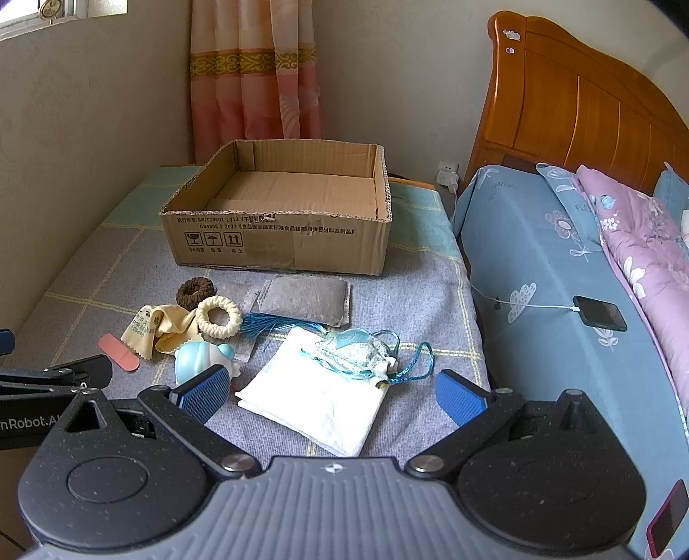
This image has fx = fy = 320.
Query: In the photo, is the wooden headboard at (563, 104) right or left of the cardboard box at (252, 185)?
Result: Right.
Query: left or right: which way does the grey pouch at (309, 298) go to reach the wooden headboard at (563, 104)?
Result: Right.
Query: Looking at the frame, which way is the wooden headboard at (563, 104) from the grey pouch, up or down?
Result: Up.
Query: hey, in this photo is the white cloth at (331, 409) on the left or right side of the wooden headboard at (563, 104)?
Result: Left.
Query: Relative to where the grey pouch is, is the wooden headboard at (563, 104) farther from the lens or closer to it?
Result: Farther.
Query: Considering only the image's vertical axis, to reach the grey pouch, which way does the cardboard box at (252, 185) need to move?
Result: Down.
